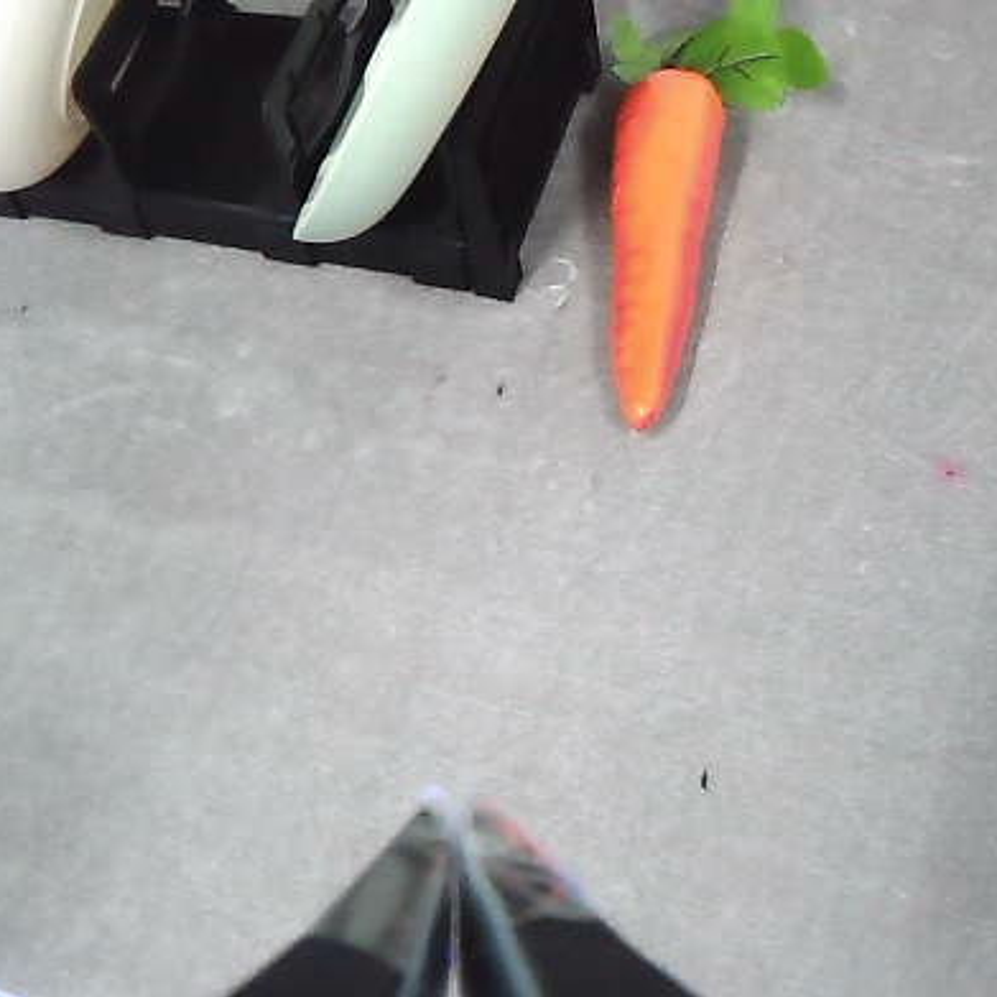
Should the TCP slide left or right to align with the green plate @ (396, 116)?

left

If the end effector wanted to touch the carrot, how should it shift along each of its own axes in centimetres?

7.3 cm to the right, 4.5 cm up, 31.1 cm forward

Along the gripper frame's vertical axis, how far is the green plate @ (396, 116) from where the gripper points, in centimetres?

8.5 cm up

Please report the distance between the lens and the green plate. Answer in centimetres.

approx. 34.6 cm

